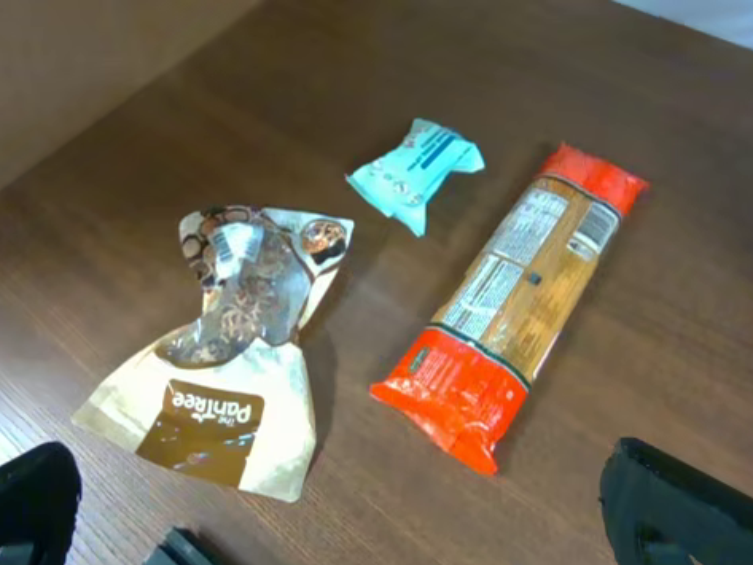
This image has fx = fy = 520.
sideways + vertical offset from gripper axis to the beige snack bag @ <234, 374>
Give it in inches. The alignment correction needed for the beige snack bag @ <234, 374> in the gripper's frame is 3 inches to the left and 6 inches down.
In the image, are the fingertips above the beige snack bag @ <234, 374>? No.
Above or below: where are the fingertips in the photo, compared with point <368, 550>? The fingertips appear above point <368, 550> in the photo.
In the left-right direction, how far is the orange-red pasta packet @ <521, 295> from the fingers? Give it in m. For the orange-red pasta packet @ <521, 295>: 0.13 meters to the right.
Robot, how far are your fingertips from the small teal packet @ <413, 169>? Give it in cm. Looks like 37 centimeters.
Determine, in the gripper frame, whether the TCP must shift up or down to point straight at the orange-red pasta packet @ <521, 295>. To aim directly at the orange-red pasta packet @ <521, 295>, the end effector must shift, in its own frame, down.
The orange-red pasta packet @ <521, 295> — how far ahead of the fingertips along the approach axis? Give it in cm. Around 28 centimeters forward.
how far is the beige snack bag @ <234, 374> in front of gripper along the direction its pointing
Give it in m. About 0.22 meters.
